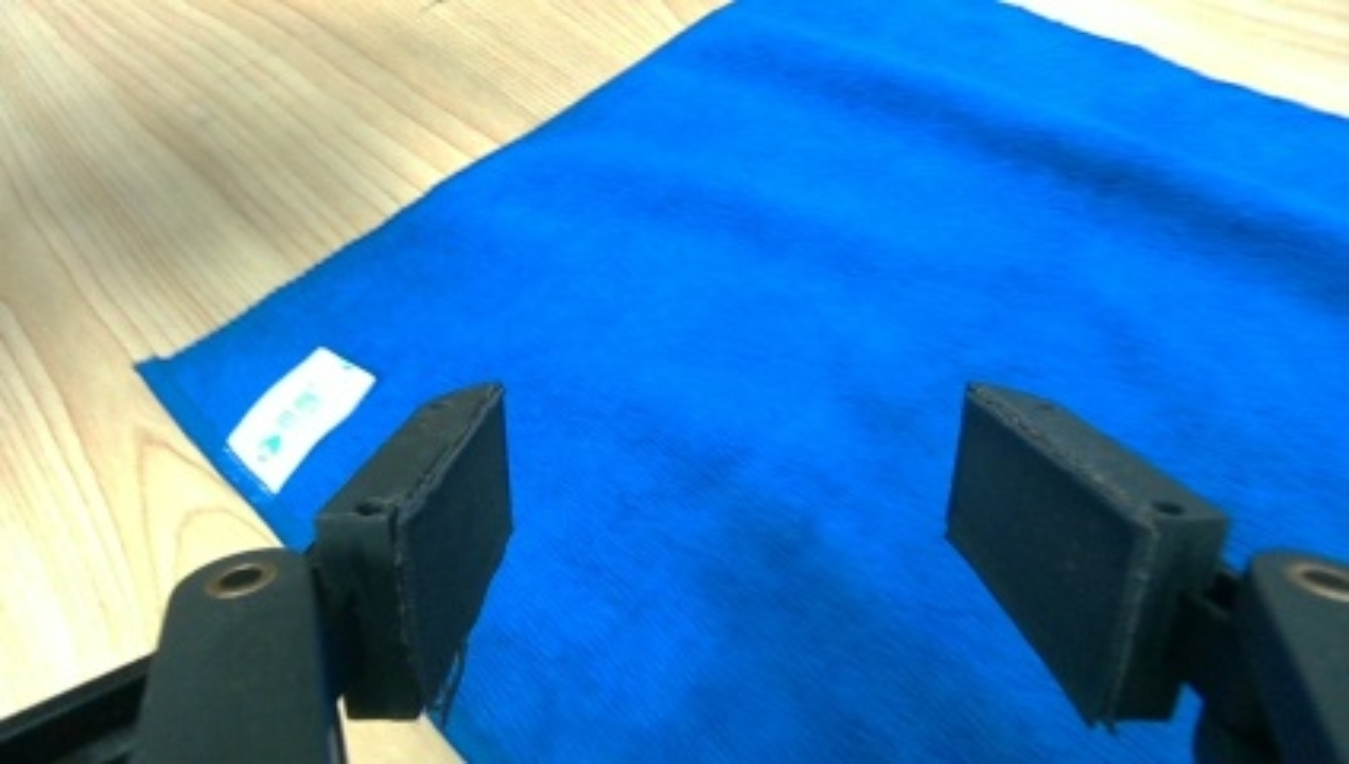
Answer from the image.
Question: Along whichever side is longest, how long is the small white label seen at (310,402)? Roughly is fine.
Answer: 0.03 metres

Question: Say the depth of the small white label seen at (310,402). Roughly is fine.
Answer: 0.18 metres

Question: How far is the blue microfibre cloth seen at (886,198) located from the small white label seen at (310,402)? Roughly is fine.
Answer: 0.17 metres

